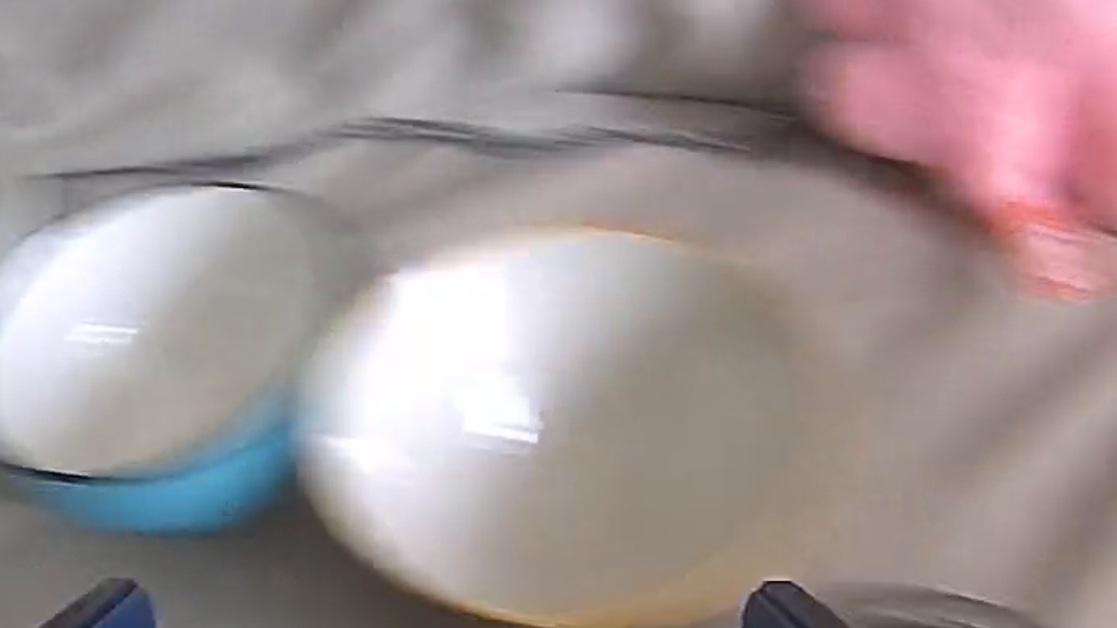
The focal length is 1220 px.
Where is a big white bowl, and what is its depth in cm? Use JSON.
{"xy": [565, 430], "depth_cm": 43.3}
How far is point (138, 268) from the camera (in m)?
0.462
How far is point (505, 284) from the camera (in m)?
0.422
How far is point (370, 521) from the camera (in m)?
0.362
